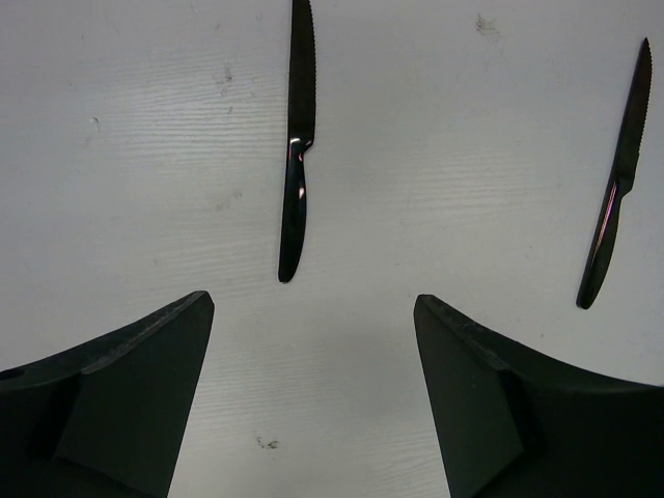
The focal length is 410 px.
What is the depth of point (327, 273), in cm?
30.2
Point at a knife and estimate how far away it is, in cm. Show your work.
Position in the image: (303, 47)
Endpoints: (287, 141), (312, 142)
Apparent size = sqrt((312 - 287)**2 + (142 - 141)**2) = 25 px
True size ~ 1.8 cm
Distance = focal length * true size / apparent size = 410 * 1.8 / 25 = 29.5 cm
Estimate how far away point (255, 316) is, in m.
0.299
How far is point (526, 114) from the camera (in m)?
0.309
